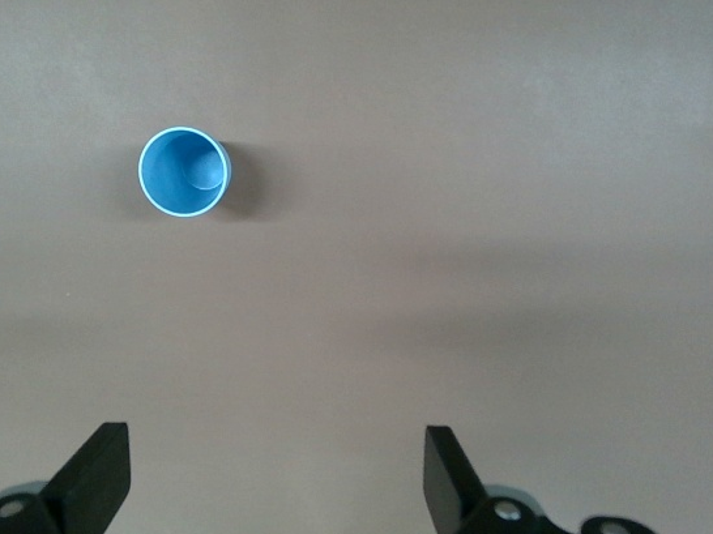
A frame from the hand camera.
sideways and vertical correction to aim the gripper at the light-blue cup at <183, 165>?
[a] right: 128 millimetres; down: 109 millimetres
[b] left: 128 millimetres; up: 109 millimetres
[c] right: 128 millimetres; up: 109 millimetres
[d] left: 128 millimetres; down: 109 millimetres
[b] left: 128 millimetres; up: 109 millimetres
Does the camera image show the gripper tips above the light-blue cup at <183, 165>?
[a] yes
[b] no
[b] no
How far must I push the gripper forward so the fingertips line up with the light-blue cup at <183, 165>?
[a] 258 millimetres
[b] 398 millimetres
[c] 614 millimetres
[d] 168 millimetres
[b] 398 millimetres
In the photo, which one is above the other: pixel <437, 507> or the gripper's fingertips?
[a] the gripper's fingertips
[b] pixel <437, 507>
[a] the gripper's fingertips
